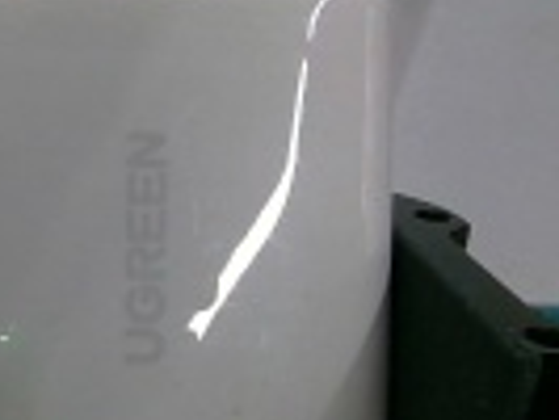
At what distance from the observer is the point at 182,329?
91mm

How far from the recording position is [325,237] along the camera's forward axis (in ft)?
0.315

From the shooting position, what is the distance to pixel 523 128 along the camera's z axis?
0.982 feet

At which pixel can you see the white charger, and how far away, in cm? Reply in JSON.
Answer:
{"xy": [132, 249], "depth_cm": 9.0}

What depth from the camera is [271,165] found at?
94 mm

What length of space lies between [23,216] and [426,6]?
23.1cm

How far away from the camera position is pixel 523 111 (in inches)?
11.84

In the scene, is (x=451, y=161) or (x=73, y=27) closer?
(x=73, y=27)

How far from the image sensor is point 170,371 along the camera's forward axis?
91 millimetres

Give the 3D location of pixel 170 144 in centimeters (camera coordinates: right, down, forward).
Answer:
(-1.1, -0.6, 9.1)

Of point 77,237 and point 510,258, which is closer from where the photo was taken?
point 77,237

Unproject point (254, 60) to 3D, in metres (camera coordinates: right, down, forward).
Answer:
(-0.003, -0.015, 0.093)

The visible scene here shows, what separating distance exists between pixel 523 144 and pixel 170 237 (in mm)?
223

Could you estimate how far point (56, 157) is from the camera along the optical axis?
0.088 m

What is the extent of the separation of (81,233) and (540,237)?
22.4 centimetres

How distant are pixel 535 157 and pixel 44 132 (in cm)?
23.1

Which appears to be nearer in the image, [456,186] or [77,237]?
[77,237]

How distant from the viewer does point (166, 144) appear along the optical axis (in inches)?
3.56
